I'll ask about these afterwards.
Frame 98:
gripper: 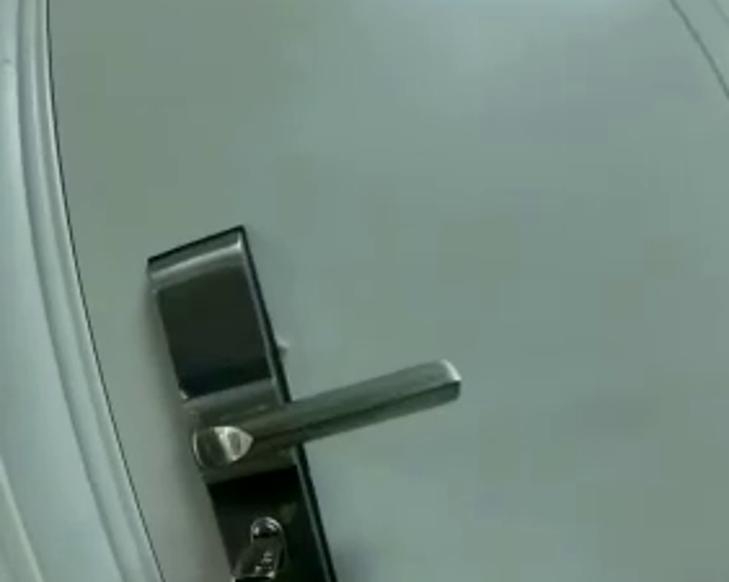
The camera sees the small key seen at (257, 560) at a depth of 201 mm.
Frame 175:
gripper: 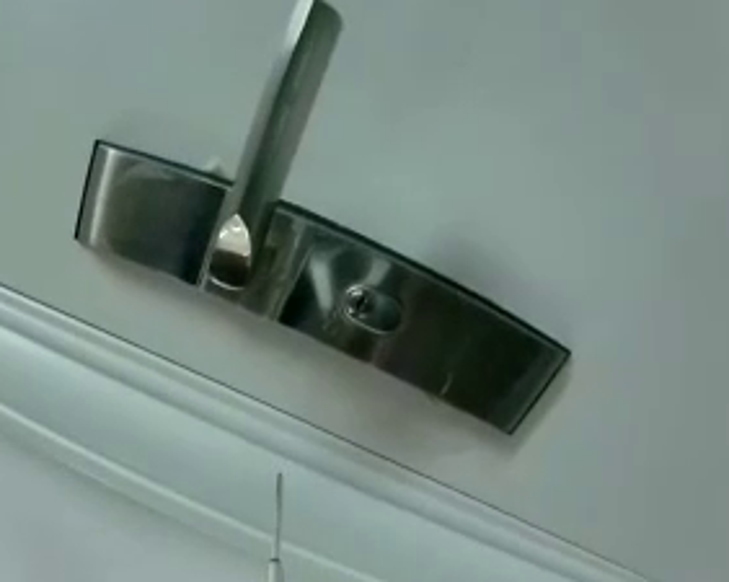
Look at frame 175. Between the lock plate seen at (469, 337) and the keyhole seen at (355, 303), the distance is 71 mm.
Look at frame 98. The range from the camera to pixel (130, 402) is 224 mm.
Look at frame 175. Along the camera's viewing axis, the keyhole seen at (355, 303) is 233 mm out.
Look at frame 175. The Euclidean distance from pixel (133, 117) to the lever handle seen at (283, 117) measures 126 mm.
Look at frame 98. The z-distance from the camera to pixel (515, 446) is 234 mm.
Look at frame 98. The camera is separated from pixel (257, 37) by 278 mm.
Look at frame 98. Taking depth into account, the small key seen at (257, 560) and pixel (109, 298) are 206 mm apart.
